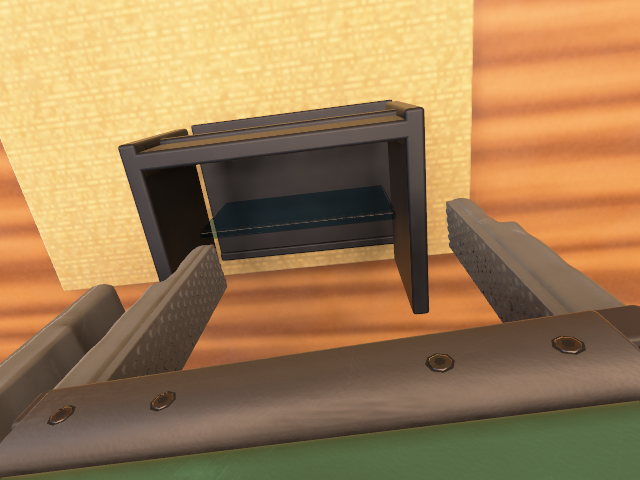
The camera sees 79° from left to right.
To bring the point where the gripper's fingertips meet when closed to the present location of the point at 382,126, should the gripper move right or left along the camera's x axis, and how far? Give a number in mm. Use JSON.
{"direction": "right", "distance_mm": 26}

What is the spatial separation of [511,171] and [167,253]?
275 mm

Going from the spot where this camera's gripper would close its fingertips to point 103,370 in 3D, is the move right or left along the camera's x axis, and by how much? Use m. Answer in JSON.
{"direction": "left", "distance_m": 0.064}

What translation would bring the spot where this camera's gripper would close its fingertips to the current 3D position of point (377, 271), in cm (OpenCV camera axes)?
(4.9, 2.7, 17.6)

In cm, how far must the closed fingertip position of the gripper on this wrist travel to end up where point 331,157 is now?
14.4

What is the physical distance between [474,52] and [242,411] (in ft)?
1.020

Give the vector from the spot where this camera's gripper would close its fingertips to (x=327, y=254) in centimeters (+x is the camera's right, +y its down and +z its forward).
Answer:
(0.2, 1.0, 15.9)

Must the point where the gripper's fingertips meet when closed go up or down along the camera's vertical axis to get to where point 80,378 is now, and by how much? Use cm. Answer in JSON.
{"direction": "down", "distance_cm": 3.4}

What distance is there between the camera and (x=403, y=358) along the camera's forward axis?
68 mm

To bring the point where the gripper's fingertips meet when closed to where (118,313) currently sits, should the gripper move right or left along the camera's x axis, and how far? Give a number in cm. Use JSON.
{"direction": "left", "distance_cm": 10.1}

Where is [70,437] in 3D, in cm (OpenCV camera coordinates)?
(-4.4, 3.4, 6.7)

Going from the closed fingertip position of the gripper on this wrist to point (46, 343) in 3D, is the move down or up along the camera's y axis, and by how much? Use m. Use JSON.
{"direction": "down", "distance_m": 0.035}

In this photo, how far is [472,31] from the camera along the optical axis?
27.6 centimetres

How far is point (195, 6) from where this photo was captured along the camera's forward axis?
0.905 feet

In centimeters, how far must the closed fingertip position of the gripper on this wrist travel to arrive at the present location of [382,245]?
16.2

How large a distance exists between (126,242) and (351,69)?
24.3 cm

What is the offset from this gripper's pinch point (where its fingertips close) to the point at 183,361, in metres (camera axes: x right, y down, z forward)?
(-0.055, 0.041, -0.046)

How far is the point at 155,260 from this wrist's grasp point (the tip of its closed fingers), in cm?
11.0

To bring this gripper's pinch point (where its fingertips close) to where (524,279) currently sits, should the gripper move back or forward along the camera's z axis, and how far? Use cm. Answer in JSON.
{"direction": "back", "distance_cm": 8.2}

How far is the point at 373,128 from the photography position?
19.4 cm
